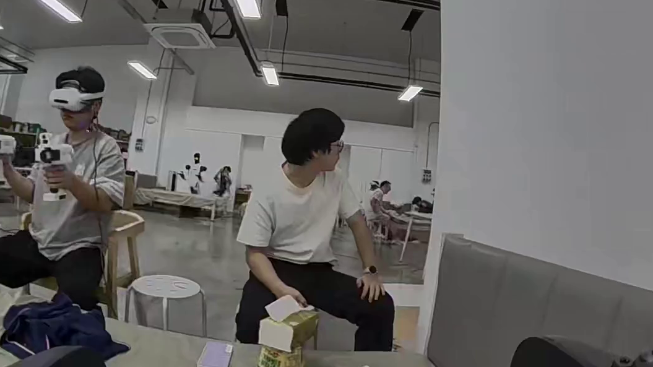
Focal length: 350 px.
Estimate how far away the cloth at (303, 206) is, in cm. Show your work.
Real size ~ 38.1 cm
Endpoints: (279, 259), (318, 175)
Size in the image = sqrt((318 - 279)**2 + (259 - 175)**2) = 93 px
Distance from the camera = focal length * real size / size in the image = 350 * 38.1 / 93 = 143.4 cm
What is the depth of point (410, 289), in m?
3.357
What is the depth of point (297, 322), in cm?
76.4
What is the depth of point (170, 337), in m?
0.904
